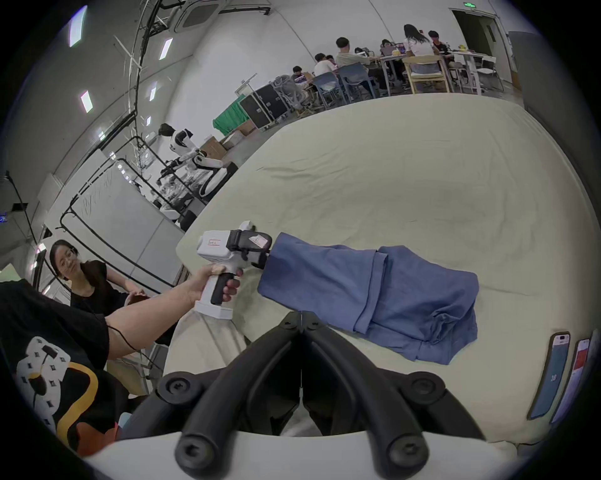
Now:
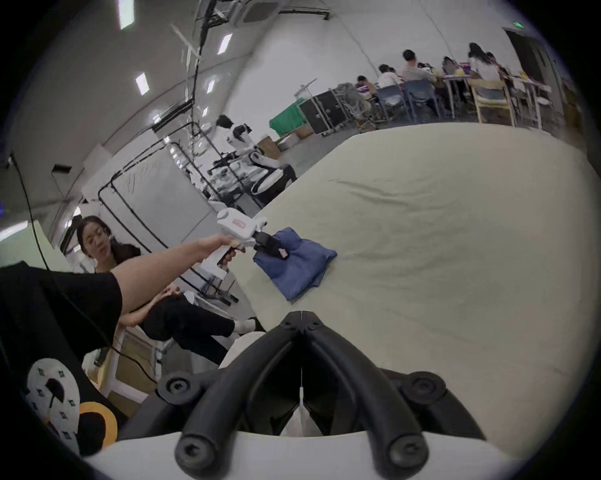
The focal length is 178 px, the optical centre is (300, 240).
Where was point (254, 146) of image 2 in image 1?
[196, 150]
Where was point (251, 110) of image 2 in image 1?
[194, 113]
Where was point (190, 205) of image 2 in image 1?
[144, 217]
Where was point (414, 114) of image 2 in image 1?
[350, 97]
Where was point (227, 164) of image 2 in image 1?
[173, 171]
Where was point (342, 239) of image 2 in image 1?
[260, 214]
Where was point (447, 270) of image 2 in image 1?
[335, 217]
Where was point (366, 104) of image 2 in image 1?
[303, 93]
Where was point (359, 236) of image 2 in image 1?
[272, 208]
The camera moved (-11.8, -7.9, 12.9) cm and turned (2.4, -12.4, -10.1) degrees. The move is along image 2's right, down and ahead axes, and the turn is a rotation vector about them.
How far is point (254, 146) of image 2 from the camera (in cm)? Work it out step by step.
Same point in image 1: (196, 150)
Lens distortion: too large to triangulate
Depth by eye ≈ 215.8 cm
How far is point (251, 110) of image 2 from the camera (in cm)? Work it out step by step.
Same point in image 1: (194, 113)
Lens distortion: too large to triangulate
Depth by eye ≈ 730.8 cm
